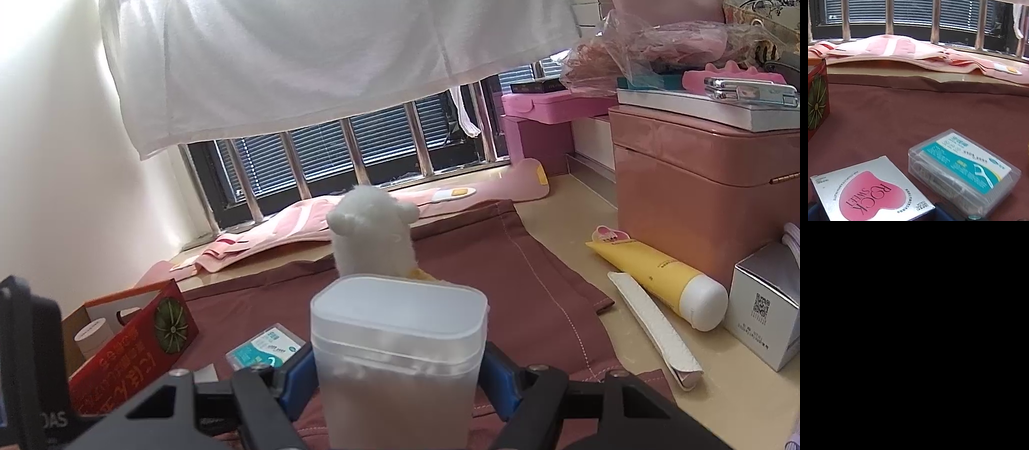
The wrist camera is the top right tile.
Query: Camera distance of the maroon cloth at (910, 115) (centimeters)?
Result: 27.7 cm
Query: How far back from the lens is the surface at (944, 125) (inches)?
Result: 10.4 in
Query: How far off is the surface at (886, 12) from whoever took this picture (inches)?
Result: 25.0 in
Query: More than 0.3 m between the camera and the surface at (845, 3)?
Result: Yes
